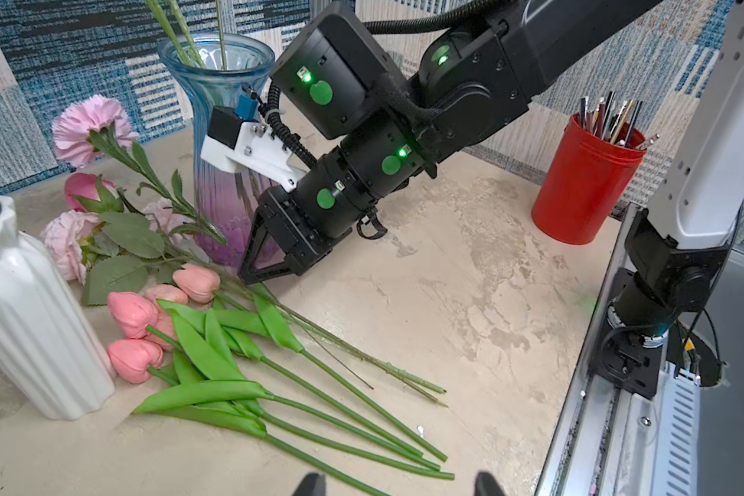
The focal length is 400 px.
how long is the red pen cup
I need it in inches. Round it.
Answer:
6 in
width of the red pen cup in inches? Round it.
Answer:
4 in
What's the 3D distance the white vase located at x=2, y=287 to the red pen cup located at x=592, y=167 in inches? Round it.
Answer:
24 in
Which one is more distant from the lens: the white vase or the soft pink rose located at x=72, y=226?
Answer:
the soft pink rose
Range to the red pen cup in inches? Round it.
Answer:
21 in
